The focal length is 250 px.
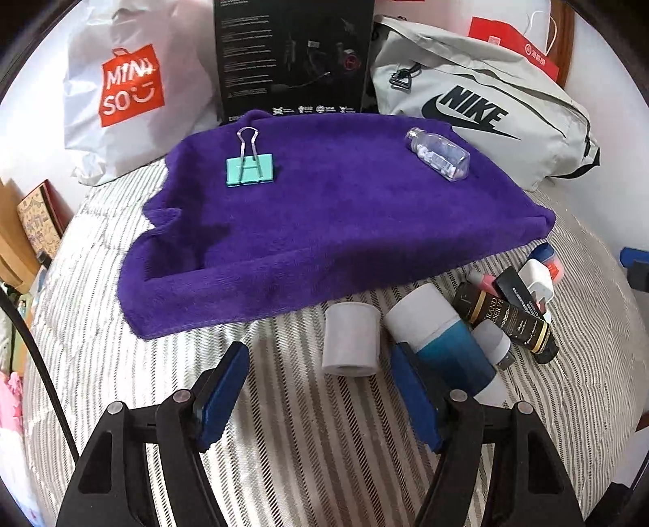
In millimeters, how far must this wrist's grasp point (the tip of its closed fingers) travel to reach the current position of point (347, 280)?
39

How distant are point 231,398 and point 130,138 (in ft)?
1.013

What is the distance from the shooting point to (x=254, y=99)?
0.879 ft

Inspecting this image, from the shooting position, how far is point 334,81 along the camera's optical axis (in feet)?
0.876

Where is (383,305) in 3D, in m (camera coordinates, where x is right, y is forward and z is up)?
(0.038, 0.148, -0.015)

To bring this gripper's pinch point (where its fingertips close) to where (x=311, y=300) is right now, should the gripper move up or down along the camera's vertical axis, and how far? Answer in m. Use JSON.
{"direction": "up", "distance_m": 0.024}

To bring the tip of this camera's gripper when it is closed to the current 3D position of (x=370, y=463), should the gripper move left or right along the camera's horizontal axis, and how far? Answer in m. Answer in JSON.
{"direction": "right", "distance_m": 0.025}

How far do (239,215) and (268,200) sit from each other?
2.7cm

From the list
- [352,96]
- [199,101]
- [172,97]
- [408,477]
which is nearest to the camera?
[408,477]

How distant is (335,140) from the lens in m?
0.252

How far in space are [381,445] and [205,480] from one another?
89 mm

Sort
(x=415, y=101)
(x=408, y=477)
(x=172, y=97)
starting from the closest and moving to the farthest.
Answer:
1. (x=408, y=477)
2. (x=172, y=97)
3. (x=415, y=101)

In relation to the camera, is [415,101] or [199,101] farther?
[415,101]

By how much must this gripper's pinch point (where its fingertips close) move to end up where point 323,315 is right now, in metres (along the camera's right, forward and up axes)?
(0.002, 0.012, 0.015)

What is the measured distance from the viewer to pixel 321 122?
239 mm

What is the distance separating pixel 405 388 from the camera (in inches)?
3.53

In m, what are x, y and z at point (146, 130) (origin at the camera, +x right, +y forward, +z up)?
(-0.205, 0.198, 0.177)

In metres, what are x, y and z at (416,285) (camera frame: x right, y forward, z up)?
(0.063, 0.157, -0.003)

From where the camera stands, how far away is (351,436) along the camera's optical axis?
0.346 feet

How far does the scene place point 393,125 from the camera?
0.840 feet

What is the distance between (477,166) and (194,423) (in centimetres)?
32.8

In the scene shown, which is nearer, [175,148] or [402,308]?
[402,308]

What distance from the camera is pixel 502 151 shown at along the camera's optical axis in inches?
9.47

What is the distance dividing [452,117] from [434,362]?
1.077 feet

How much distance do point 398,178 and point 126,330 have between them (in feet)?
0.866

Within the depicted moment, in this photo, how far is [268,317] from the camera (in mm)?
140

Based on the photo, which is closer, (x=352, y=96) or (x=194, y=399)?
(x=194, y=399)
